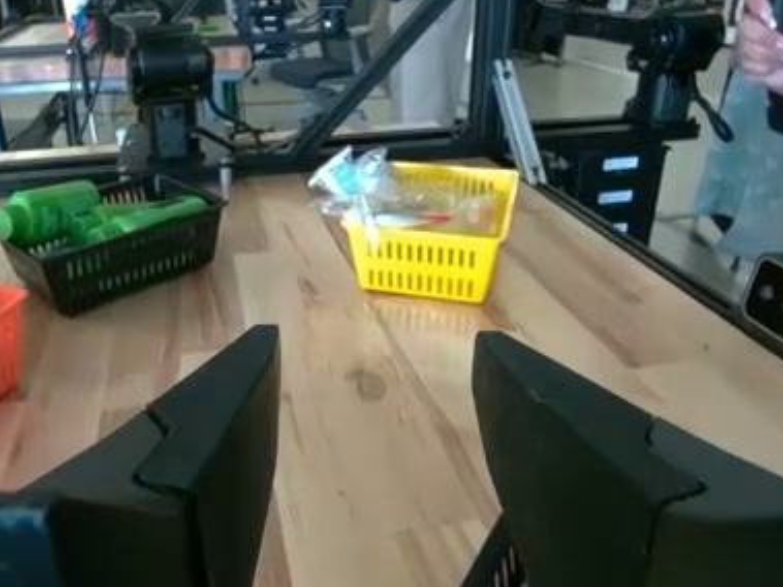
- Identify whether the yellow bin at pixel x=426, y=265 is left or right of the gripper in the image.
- right
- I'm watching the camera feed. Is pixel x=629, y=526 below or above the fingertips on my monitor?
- In the photo, pixel x=629, y=526 is below the fingertips.
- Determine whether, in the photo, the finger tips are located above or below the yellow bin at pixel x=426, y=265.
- The finger tips appear below the yellow bin at pixel x=426, y=265 in the photo.
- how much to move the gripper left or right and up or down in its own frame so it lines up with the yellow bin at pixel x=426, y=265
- Move 6.3 cm to the right and 11.1 cm down.
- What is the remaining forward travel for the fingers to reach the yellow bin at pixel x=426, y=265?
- Roughly 33.8 cm ahead of the tips.
